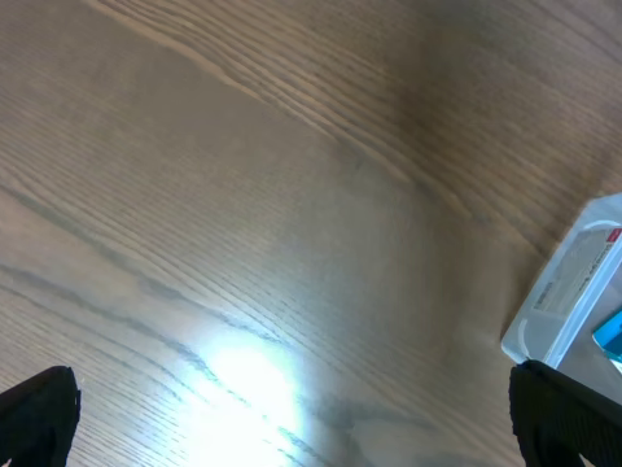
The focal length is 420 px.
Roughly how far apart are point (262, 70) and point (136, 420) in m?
0.340

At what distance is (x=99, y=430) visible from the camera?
37.9cm

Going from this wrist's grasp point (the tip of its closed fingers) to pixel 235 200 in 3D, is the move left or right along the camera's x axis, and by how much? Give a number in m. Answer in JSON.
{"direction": "left", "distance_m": 0.067}

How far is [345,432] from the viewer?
37.9cm

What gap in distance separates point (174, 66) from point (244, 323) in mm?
245

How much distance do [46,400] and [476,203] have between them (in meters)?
0.368

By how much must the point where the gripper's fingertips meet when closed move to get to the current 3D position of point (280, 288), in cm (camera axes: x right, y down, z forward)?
(-2.6, 1.6, 28.7)

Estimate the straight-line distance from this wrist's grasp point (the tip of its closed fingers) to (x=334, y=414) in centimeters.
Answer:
31.4

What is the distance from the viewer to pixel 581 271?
31.8 centimetres

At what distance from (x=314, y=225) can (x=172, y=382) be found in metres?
0.192

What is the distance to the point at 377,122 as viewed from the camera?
15.15 inches

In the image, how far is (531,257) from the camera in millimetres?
383

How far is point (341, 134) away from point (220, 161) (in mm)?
113

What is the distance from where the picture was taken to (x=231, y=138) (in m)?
0.385

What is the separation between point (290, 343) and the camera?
38.1 centimetres

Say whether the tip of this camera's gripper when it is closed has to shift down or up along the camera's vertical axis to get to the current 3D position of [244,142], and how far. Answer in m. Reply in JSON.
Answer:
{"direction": "up", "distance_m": 0.118}

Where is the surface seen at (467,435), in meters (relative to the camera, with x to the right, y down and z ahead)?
(0.141, 0.182, 0.379)

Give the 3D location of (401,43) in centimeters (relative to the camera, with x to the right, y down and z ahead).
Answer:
(8.2, -17.4, 38.6)

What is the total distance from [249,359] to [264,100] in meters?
0.237

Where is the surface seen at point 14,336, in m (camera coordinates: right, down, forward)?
(-0.273, 0.095, 0.381)

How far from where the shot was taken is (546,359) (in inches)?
11.37

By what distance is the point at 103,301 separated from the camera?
38.2 centimetres
